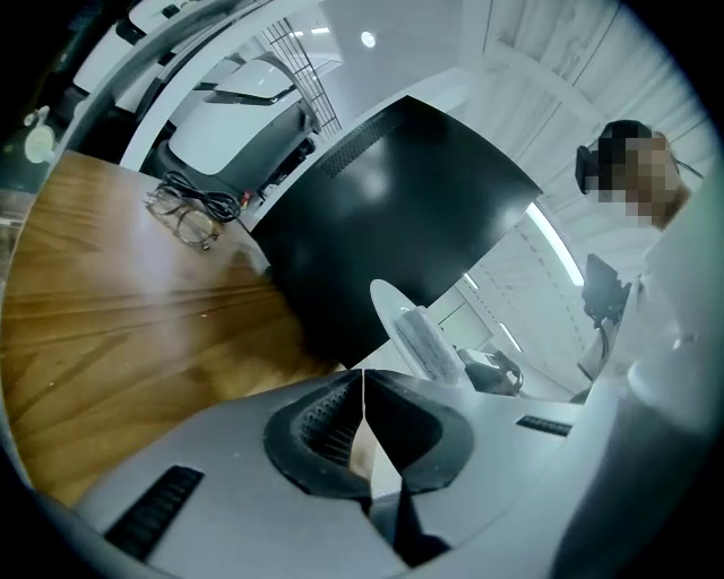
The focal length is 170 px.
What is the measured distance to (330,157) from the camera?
0.292 metres

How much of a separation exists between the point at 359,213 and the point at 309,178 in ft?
0.449

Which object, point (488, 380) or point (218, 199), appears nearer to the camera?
point (488, 380)

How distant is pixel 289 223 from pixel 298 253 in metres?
0.067

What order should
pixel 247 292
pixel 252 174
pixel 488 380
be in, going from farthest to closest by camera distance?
pixel 252 174, pixel 247 292, pixel 488 380

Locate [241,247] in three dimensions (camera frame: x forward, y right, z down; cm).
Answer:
(30.4, -25.5, -8.5)

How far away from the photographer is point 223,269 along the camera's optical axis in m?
0.220

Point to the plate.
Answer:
(389, 311)

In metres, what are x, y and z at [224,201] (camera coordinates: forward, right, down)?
(0.282, -0.300, -0.186)

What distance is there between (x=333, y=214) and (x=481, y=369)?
0.318 metres

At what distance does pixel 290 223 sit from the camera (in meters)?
0.298

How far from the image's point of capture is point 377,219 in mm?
272

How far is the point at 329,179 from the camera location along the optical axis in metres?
0.289

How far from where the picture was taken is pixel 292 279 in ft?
0.954

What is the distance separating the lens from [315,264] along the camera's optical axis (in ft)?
0.936

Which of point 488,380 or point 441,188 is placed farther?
point 441,188

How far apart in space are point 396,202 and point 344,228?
0.326ft

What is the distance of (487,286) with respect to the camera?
4.350 m
